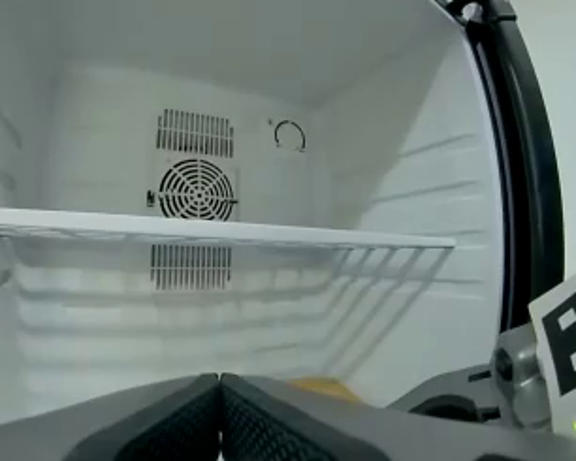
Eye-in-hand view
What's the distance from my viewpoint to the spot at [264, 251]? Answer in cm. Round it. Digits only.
34
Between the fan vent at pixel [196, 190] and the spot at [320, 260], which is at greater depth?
spot at [320, 260]
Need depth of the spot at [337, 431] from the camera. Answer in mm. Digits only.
67
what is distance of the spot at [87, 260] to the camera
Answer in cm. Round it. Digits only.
23
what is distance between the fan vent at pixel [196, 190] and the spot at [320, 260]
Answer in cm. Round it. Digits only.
19
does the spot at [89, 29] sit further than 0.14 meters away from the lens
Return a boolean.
True
